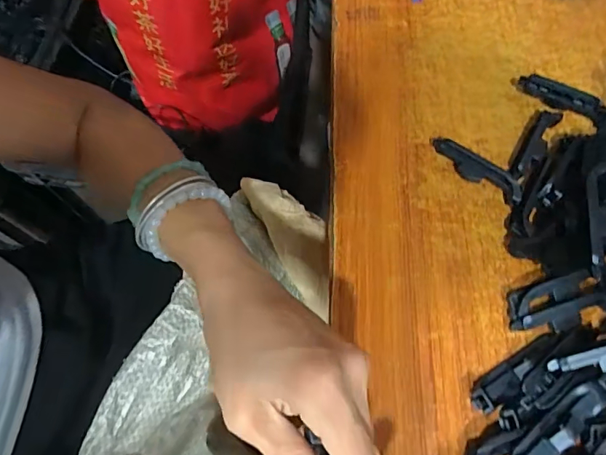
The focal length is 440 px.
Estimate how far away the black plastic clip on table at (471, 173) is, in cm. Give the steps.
Edges: (432, 144), (522, 196)
Actual size ≈ 7.7 cm
Size in the image = sqrt((522 - 432)^2 + (196 - 144)^2) = 104 px
Depth = focal length * actual size / size in the image = 440 * 7.7 / 104 = 32.6 cm
